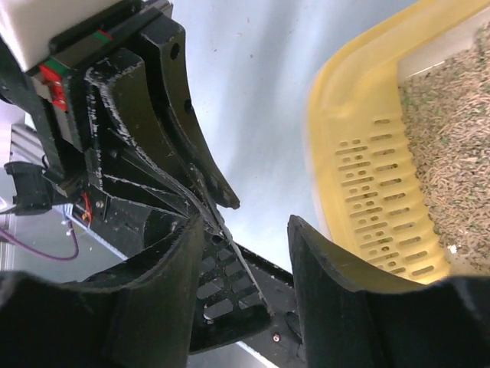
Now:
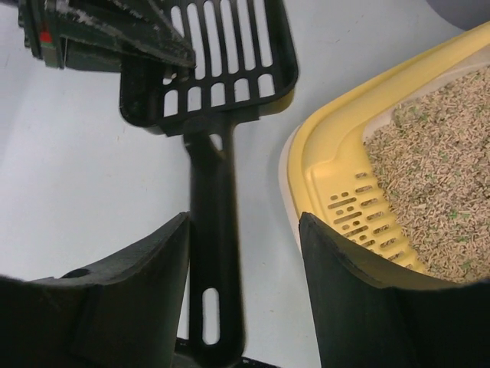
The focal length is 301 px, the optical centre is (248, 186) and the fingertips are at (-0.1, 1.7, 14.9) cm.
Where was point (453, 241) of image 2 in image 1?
out of view
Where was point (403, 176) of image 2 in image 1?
[460, 121]
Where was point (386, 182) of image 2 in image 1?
[438, 126]
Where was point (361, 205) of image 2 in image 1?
[372, 155]
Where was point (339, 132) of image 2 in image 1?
[359, 72]
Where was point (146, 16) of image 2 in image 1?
out of view
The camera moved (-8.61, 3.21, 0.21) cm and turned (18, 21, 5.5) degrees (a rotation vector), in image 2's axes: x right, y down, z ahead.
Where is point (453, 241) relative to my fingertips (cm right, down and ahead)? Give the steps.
Match in image 1: out of view, so can't triangulate
Estimated depth ≈ 29.9 cm
Right of the camera ≈ 20.7 cm
Down from the camera ≈ 5.6 cm
Offset = (right, down, depth) - fingertips = (20.7, 5.6, 29.9) - (-0.1, 1.7, 14.9) = (20.8, 3.9, 15.0) cm
Between the fingers? no
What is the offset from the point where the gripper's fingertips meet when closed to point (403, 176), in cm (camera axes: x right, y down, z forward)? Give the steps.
Match in image 1: (460, 121)
Lens distortion: small
Without the rotation = (460, 121) rotated by (-18, -21, -5.5) degrees = (319, 208)
Parallax in x = 319 - 403 = -84 px
Pixels from centre = 319 - 248 = 71 px
Depth = (focal length * move right - pixels from centre * move ahead) / parallax = (301 * (-8.61) - 71 * 0.21) / (-84) = (-2591.61 - 14.91) / (-84) = -2606.52 / (-84) = 31.0 cm
Right of the camera = (x - centre x) * depth / focal length = (403 - 248) * 31.0 / 301 = 16.0 cm
Down from the camera = (y - centre y) * depth / focal length = (176 - 186) * 31.0 / 301 = -1.0 cm
Offset = (right, down, depth) - fingertips = (16.0, -1.0, 31.0) - (-0.1, 1.7, 14.9) = (16.1, -2.7, 16.1) cm
Between the fingers? no
